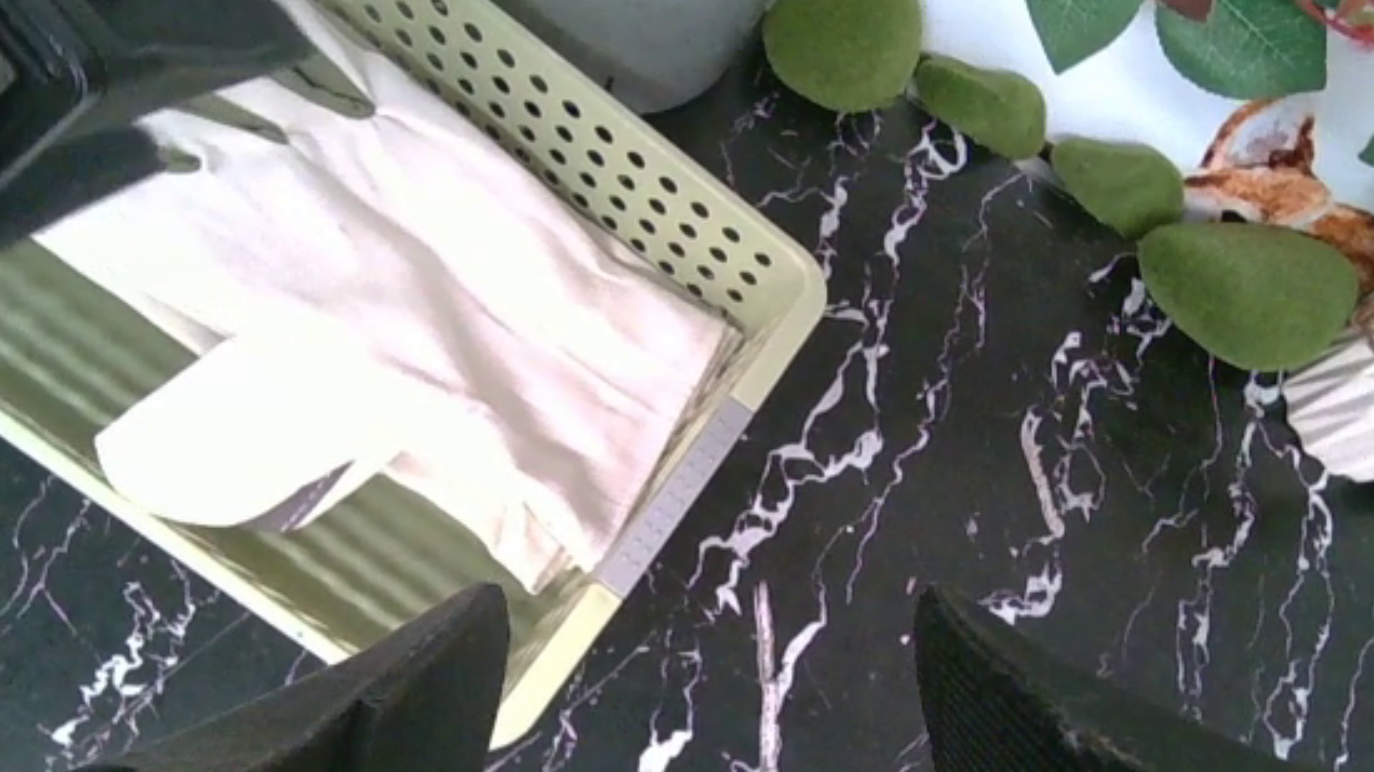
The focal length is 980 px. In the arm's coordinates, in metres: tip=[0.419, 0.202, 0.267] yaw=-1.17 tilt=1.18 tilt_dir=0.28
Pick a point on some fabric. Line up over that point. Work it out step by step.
Fabric: pixel (418, 321)
Going straight down, the gripper lands at: (567, 690)
Error right in the image: about -0.057 m
Error up in the image: about 0.130 m
Image right, in the arm's axes = (cos(yaw), sin(yaw)) = (cos(-1.17), sin(-1.17)) = (0.390, -0.921)
Image up, in the arm's axes = (-sin(yaw), cos(yaw)) = (0.921, 0.390)
Move = error right * image right + error up * image up = -0.057 * (0.390, -0.921) + 0.130 * (0.921, 0.390) = (0.098, 0.103) m
Goal = tip + move = (0.419, 0.202) + (0.098, 0.103) = (0.517, 0.305) m
Distance to move = sqrt(0.098^2 + 0.103^2) = 0.142 m
Lined up already (within 0.02 m)? 0.142 >= 0.02, so no
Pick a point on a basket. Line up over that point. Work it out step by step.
Basket: pixel (36, 351)
Going straight down, the gripper lands at: (567, 690)
Error right in the image: about -0.187 m
Error up in the image: about 0.117 m
Image right, in the arm's axes = (cos(yaw), sin(yaw)) = (cos(-1.17), sin(-1.17)) = (0.390, -0.921)
Image up, in the arm's axes = (-sin(yaw), cos(yaw)) = (0.921, 0.390)
Move = error right * image right + error up * image up = -0.187 * (0.390, -0.921) + 0.117 * (0.921, 0.390) = (0.035, 0.218) m
Goal = tip + move = (0.419, 0.202) + (0.035, 0.218) = (0.454, 0.420) m
Distance to move = sqrt(0.035^2 + 0.218^2) = 0.221 m
Lined up already (within 0.02 m)? 0.221 >= 0.02, so no
